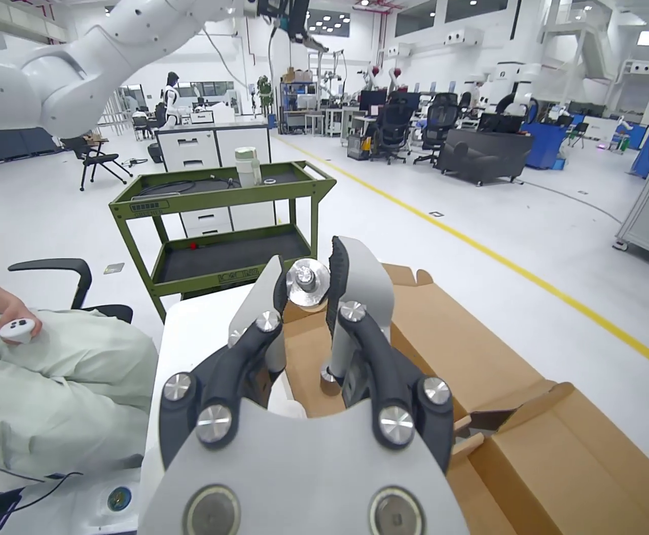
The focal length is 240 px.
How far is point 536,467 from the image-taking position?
0.270 m

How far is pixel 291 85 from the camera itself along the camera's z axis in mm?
5591

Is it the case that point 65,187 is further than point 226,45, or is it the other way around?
point 226,45

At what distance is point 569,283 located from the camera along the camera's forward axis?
4.871 ft

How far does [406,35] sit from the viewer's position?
19.677 ft

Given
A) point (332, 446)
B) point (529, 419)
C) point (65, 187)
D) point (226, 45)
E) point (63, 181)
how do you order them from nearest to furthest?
point (332, 446), point (529, 419), point (65, 187), point (63, 181), point (226, 45)

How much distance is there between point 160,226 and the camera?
1079mm

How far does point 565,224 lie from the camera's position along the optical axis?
2198 mm

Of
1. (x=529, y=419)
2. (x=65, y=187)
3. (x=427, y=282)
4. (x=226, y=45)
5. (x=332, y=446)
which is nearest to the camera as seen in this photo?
(x=332, y=446)

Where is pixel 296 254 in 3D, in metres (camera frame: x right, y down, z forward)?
(-0.107, -0.013, 1.133)

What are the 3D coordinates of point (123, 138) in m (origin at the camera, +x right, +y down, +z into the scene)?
(-4.467, -2.710, 5.275)

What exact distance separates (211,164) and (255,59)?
6.174 metres

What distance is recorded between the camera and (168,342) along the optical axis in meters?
0.516

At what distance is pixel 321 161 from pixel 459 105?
2.164 meters

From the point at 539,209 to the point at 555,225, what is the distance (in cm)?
37.7

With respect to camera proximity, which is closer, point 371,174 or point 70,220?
point 70,220

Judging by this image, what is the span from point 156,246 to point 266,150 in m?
1.225

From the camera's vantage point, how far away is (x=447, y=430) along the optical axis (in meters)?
0.061

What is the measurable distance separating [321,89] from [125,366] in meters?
6.619

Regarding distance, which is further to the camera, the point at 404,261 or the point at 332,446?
the point at 404,261

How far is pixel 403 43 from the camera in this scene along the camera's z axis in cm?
599.3

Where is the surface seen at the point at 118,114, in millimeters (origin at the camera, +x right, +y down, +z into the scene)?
(-4692, -3319, 5339)

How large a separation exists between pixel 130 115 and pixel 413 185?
6.628 metres
